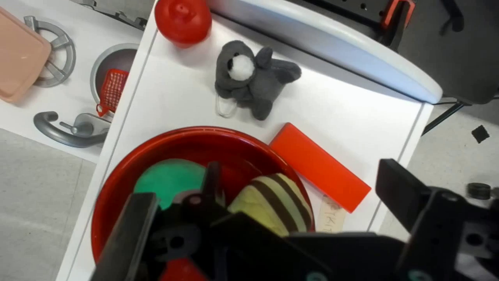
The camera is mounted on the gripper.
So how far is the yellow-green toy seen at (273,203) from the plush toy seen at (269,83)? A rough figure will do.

94 millimeters

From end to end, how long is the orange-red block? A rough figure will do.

94 millimeters

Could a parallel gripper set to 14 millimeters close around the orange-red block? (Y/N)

N

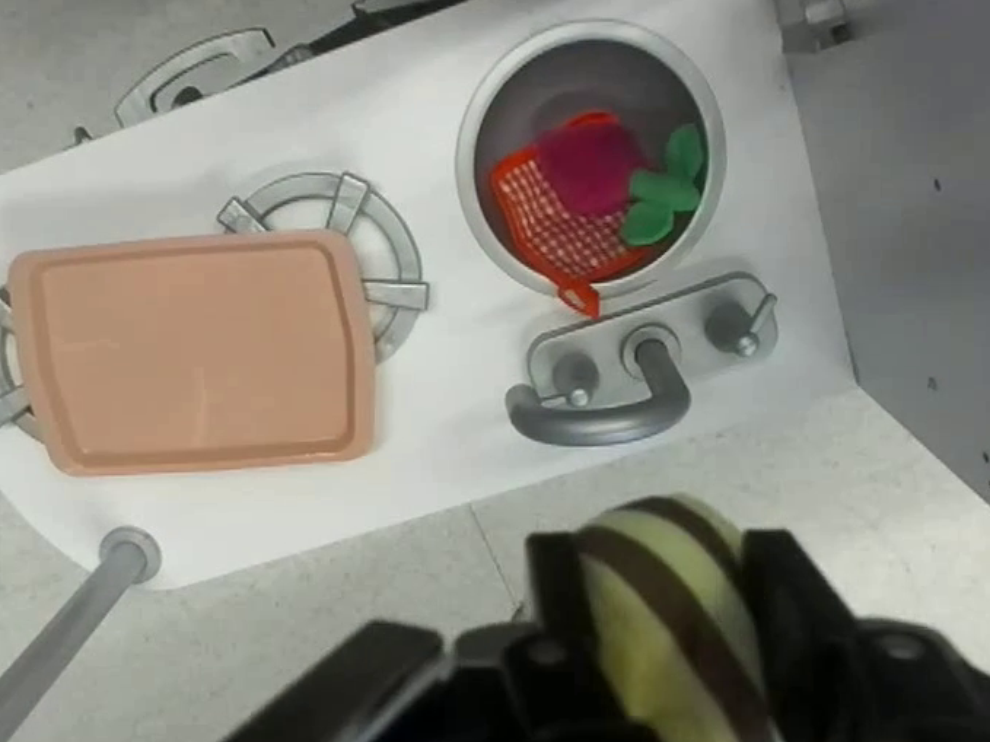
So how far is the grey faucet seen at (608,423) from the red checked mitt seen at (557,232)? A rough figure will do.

178 millimeters

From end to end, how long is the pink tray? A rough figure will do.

234 millimeters

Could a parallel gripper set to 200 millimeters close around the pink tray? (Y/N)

Y

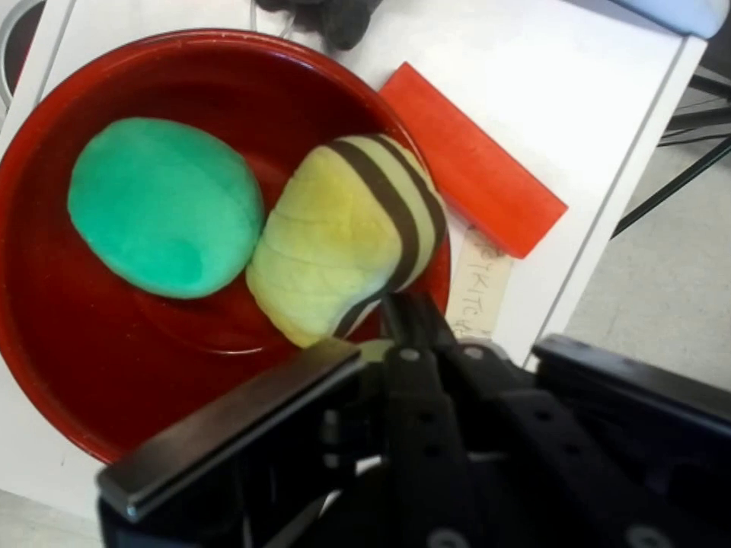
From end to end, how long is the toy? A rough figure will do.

75 millimeters

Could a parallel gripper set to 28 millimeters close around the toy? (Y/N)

N

